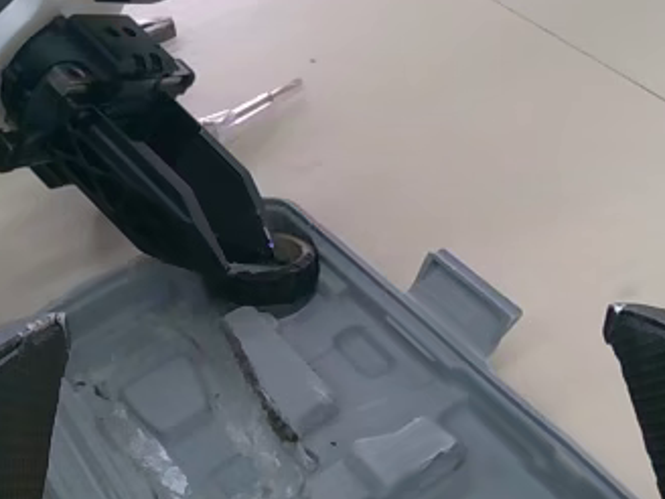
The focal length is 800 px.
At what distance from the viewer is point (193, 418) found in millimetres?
267

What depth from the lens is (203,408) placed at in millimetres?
270

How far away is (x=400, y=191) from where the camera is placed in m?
0.354

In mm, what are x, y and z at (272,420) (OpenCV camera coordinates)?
(-20, 57, 266)

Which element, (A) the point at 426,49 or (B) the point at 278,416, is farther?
(A) the point at 426,49

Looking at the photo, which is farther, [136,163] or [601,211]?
[601,211]

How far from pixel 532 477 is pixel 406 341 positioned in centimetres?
6.3

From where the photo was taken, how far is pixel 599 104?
0.394 m

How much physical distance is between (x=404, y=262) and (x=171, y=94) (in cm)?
11.3

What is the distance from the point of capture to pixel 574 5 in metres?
0.461

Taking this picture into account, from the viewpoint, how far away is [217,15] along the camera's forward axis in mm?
475

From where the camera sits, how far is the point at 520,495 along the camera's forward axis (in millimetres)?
242

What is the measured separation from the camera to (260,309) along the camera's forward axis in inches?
11.66

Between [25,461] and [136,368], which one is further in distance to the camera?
[136,368]

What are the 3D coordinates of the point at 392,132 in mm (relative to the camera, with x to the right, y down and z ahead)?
(28, -55, 385)

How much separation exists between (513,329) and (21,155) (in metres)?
0.189

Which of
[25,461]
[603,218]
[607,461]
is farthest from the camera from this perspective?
[603,218]

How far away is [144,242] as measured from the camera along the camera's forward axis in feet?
0.919

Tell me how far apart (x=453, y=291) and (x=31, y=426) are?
8.58 inches

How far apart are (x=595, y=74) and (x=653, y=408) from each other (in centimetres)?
34.8

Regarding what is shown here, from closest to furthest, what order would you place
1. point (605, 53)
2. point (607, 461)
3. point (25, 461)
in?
point (25, 461) → point (607, 461) → point (605, 53)

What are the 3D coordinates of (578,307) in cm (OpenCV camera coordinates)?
(9.1, 2.1, 30.3)

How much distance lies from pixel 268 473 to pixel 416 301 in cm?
8.2
